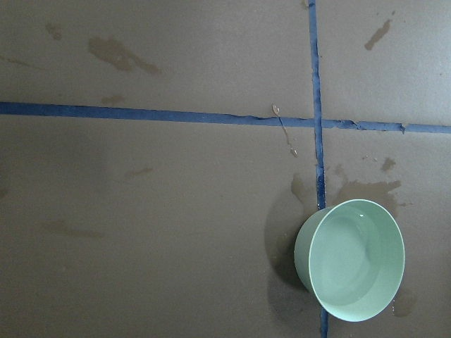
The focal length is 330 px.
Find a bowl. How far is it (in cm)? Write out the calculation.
Location: (349, 255)
Endpoints: (301, 279), (403, 244)
Apparent size = √((403 - 301)² + (279 - 244)²) = 108 px
Real size ≈ 11.7 cm
Depth = focal length × real size / apparent size = 330 × 11.7 / 108 = 35.7 cm
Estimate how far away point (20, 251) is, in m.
0.264
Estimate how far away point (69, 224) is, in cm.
27.7
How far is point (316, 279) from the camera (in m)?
0.347
